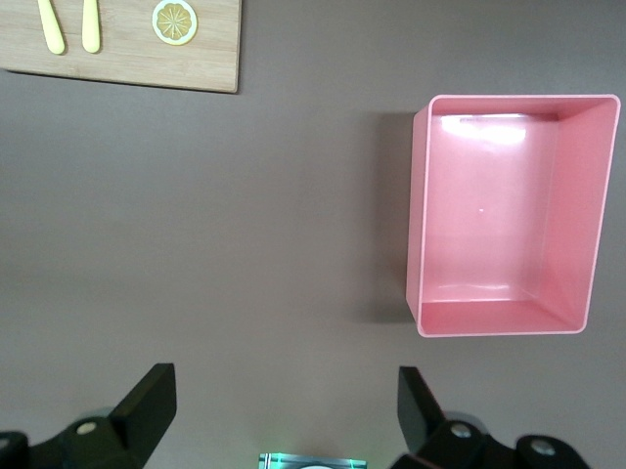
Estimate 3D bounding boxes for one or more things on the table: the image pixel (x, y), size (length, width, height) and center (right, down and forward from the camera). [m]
- pink plastic bin: [508, 192], [0.325, 0.248, 0.098], [0.264, -0.026, 0.545] m

